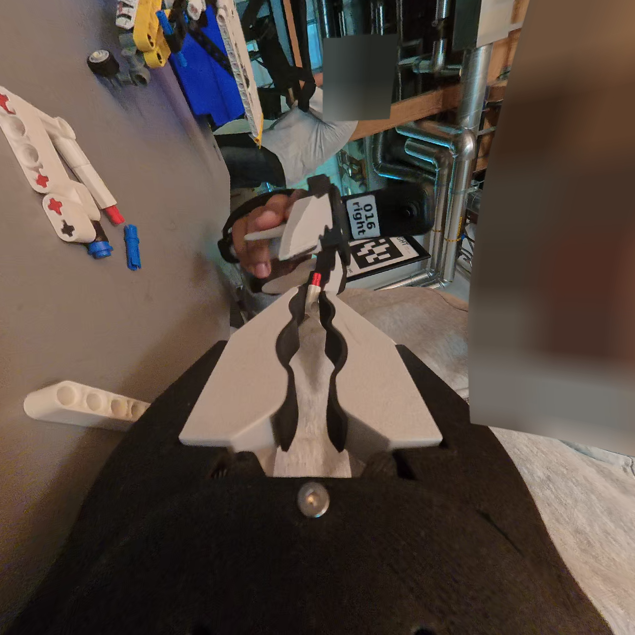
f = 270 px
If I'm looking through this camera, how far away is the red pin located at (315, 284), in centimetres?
14.5 centimetres
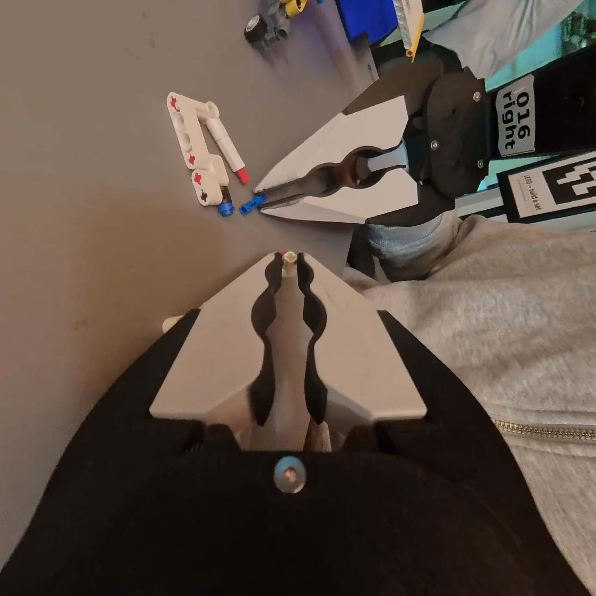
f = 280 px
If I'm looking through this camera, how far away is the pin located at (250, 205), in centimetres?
14.8 centimetres
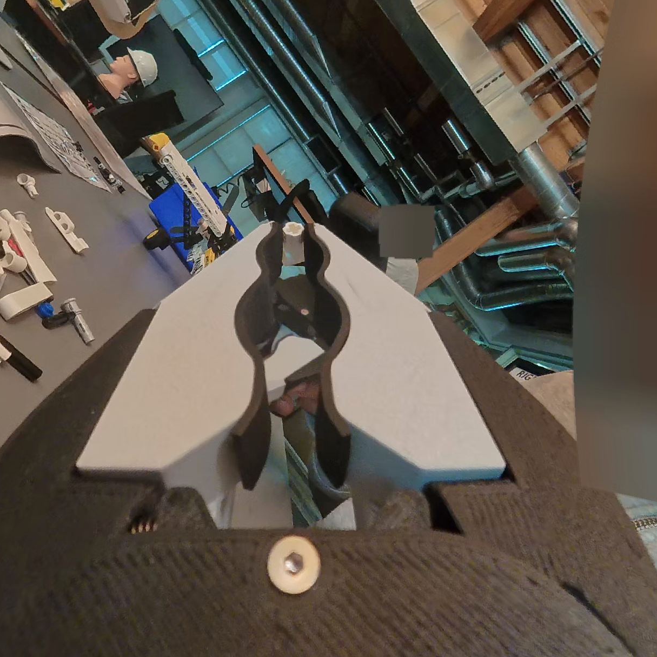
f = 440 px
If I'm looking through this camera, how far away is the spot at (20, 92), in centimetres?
40.4 centimetres
